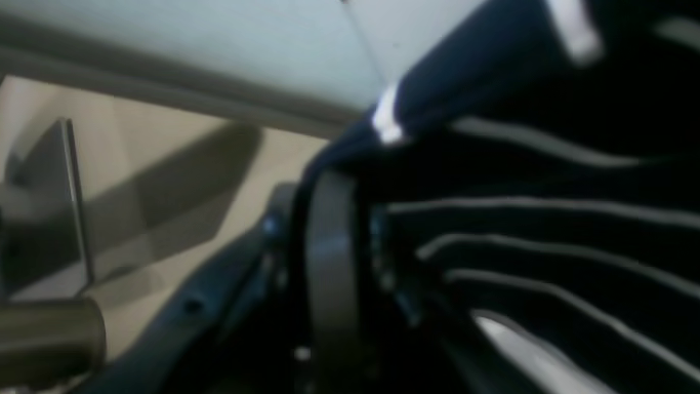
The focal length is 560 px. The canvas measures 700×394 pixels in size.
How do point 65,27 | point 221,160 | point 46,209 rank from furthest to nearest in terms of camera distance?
point 46,209 → point 221,160 → point 65,27

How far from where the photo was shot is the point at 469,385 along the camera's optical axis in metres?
0.067

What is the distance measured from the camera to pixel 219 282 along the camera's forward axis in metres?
0.087

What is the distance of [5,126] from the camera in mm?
824

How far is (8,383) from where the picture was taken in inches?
21.29

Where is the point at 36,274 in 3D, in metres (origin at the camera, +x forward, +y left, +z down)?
(0.683, 0.400, 0.099)

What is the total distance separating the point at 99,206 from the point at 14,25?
452 mm

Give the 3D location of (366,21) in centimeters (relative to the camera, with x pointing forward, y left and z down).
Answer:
(35.7, -0.9, -10.8)

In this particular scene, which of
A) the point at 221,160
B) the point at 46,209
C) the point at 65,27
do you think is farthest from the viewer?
the point at 46,209

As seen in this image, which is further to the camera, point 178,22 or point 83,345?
point 83,345

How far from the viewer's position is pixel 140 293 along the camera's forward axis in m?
0.538

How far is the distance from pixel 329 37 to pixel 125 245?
13.83 inches

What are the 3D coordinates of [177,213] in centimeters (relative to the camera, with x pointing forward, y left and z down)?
(49.7, 15.6, 1.6)

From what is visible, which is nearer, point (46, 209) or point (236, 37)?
point (236, 37)

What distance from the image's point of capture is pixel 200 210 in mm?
475

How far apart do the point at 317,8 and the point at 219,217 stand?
197 millimetres

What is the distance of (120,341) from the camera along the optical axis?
22.05 inches

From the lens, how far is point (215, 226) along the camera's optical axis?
18.08 inches

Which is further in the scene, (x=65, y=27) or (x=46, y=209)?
(x=46, y=209)

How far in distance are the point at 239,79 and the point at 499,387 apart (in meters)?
0.201

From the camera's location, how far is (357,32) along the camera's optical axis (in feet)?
1.158

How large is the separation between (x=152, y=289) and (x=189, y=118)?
169 mm

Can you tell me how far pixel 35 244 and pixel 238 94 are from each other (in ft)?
1.898
